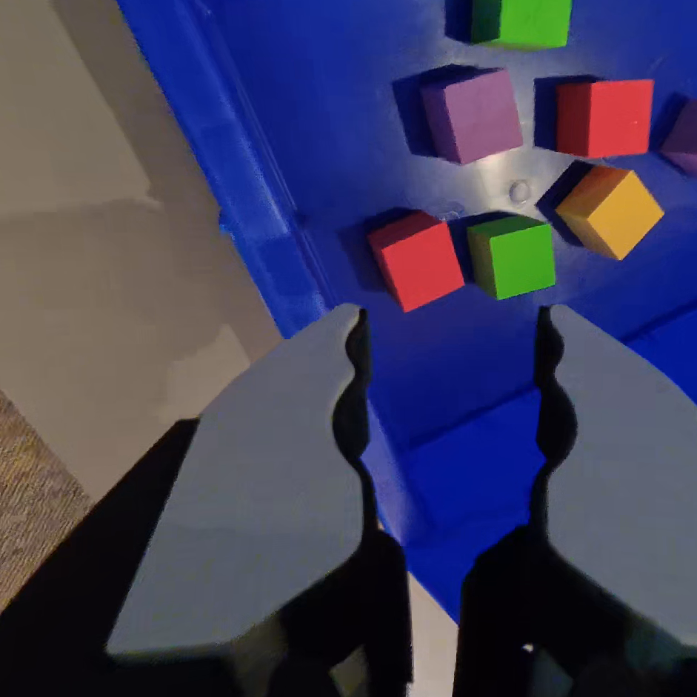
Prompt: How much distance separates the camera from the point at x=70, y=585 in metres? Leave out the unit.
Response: 0.075

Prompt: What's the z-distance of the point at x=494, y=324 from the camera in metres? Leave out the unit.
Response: 0.255

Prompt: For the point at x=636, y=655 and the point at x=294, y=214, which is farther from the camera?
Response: point at x=294, y=214

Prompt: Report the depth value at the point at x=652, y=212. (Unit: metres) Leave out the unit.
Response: 0.219

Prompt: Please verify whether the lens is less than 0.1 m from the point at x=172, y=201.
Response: nope

